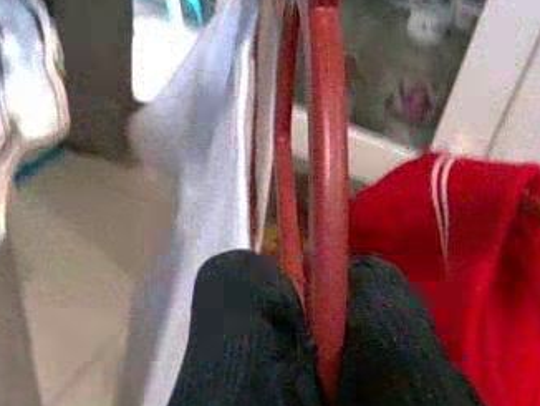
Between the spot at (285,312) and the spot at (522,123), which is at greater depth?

The spot at (522,123).

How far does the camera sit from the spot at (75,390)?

90.8 cm.

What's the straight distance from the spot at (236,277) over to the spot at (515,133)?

73.8 cm.

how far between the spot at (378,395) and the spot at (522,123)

74.3 cm.

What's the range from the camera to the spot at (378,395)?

6.6 cm.

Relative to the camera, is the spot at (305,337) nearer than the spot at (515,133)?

Yes.

